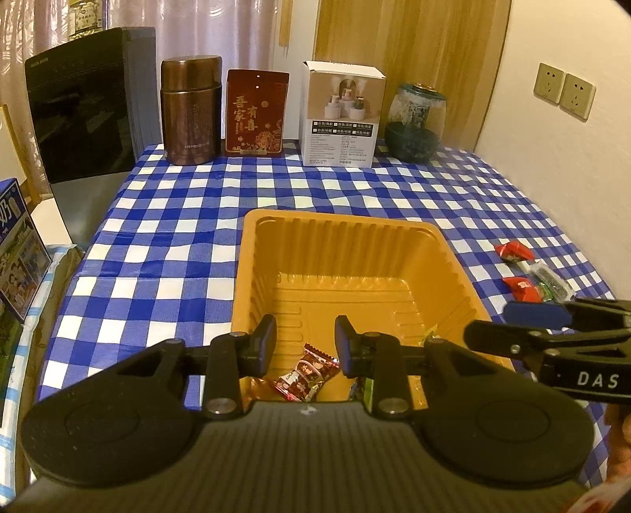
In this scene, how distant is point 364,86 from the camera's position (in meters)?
0.43

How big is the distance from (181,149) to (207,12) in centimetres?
104.3

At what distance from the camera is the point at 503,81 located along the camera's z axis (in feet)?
1.84

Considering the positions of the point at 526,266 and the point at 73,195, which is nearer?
the point at 526,266

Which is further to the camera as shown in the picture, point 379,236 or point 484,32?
point 484,32

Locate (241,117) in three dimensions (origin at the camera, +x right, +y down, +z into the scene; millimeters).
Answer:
(-116, -233, 476)

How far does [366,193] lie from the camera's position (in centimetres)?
46.9

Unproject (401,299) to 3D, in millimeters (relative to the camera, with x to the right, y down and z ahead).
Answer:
(105, 56, 312)

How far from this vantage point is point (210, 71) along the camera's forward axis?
0.42 metres

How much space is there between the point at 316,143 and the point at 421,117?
229 millimetres

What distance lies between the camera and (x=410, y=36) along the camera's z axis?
1.629 feet

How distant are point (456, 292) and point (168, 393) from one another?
263 millimetres

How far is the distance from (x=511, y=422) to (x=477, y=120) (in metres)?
0.86

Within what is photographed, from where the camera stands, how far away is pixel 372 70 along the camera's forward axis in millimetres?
454

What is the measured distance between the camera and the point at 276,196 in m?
0.44

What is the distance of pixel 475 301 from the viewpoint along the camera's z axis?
0.23m

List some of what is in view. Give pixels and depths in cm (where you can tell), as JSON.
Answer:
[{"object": "white box", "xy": [341, 115], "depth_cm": 47.0}, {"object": "glass jar", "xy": [414, 122]}, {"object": "dark red tin", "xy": [256, 115], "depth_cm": 47.8}, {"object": "brown canister", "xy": [192, 111], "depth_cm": 43.7}, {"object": "dark red wrapped candy", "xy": [308, 373], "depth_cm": 21.8}, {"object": "orange tray", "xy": [339, 253], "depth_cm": 31.4}]

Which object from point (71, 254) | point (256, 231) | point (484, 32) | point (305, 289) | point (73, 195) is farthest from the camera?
point (71, 254)
